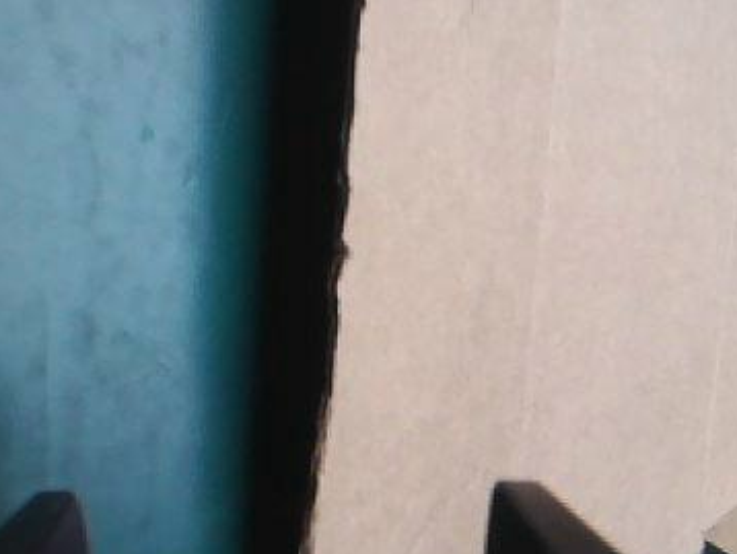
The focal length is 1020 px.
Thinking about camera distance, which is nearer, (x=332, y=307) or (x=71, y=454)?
(x=71, y=454)

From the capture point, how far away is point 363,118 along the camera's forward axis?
16.9 centimetres

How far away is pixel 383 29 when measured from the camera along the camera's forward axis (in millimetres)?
170

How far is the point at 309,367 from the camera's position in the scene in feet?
0.560

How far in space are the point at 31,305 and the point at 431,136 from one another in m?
0.091

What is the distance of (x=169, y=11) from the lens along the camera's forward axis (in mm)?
132

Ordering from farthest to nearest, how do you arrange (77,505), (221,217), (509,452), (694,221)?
(694,221) → (509,452) → (221,217) → (77,505)

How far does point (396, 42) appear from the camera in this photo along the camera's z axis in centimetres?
17.4

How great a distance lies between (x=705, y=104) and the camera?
0.325 meters

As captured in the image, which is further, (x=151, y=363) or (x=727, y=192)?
(x=727, y=192)

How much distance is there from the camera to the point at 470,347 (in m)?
0.214

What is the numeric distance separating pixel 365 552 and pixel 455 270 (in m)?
0.057

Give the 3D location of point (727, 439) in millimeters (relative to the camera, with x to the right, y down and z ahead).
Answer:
(138, 63, 410)

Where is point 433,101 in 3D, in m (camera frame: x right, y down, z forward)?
(0.012, -0.032, 0.187)

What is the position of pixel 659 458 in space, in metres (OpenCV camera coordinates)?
(0.094, 0.059, 0.340)

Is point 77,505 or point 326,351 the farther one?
point 326,351

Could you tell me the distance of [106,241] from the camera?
12.8 centimetres

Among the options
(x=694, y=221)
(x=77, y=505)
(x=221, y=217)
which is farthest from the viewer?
(x=694, y=221)

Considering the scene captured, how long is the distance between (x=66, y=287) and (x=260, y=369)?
4.3cm

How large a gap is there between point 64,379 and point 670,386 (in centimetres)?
25.1

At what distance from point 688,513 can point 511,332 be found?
186 mm

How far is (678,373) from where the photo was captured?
0.343 meters

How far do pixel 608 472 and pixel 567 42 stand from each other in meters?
0.129
